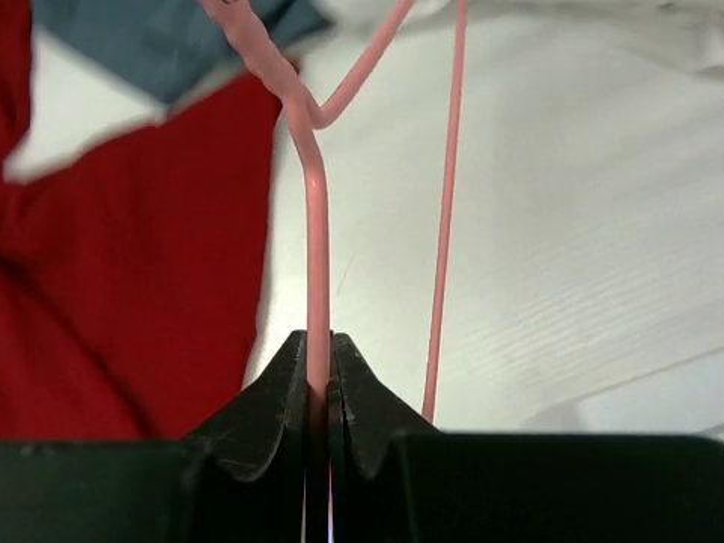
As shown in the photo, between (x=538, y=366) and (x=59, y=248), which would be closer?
(x=538, y=366)

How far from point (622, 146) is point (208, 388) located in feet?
0.828

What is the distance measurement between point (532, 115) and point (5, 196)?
1.015 ft

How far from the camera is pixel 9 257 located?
1.085 feet

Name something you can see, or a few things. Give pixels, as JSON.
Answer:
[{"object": "salmon-pink hanger", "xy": [313, 205]}]

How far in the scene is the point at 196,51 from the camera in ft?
1.131

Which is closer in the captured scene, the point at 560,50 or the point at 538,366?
the point at 538,366

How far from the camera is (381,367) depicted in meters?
0.307

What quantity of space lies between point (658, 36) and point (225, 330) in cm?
28.1

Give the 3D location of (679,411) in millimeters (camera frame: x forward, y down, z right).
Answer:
(277, 63, 143)

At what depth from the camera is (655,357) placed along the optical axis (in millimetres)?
292

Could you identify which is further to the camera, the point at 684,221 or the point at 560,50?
the point at 560,50

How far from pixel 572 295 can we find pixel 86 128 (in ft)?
0.998

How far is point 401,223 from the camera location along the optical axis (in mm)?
324

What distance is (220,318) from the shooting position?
31.7 centimetres

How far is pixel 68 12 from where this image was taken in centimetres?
37.8

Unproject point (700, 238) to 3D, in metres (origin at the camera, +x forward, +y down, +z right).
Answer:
(0.304, -0.016, 0.167)

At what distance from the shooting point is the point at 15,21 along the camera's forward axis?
38.4 cm
